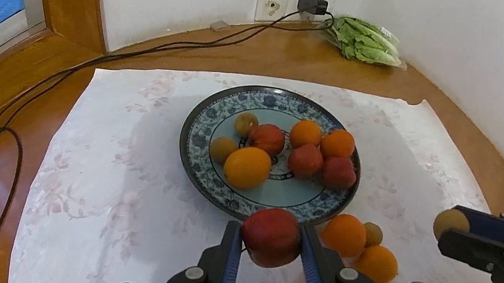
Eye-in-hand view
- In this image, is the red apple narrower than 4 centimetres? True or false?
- True
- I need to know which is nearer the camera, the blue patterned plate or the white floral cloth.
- The white floral cloth
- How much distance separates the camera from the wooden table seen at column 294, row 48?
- ~42.6 centimetres
